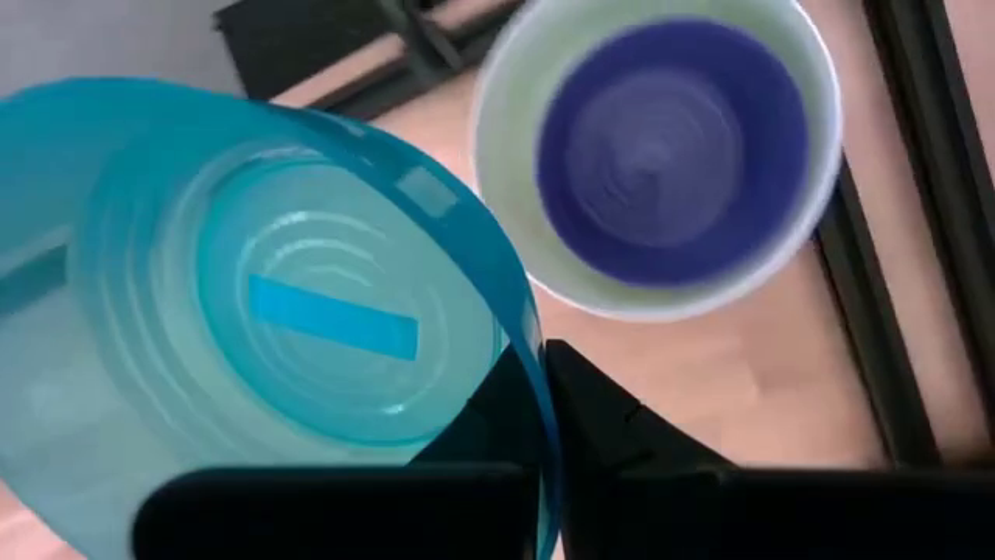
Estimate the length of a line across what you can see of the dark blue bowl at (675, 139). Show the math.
True size ≈ 12.3 cm
Opposite edges: (538, 152), (807, 152)
Size in pixels = 807 - 538 = 269 px
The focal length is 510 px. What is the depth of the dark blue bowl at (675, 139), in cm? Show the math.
Depth = focal length * true size / size in pixels = 510 * 12.3 / 269 = 23.3 cm
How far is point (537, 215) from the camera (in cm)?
25.6
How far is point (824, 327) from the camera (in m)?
0.277
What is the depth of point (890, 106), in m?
0.249
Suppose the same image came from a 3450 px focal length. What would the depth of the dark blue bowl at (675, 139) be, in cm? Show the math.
Depth = focal length * true size / size in pixels = 3450 * 12.3 / 269 = 157.8 cm
